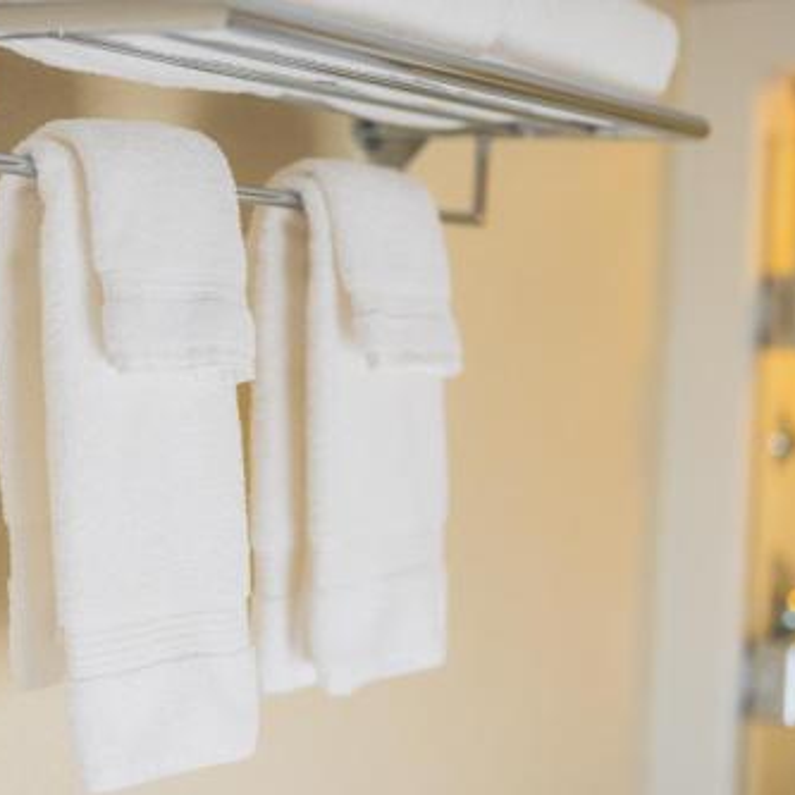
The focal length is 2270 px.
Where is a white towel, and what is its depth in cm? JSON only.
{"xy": [127, 442], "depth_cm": 145.0}
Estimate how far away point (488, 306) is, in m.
2.141
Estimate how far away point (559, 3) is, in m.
1.648
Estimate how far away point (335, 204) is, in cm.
162.2
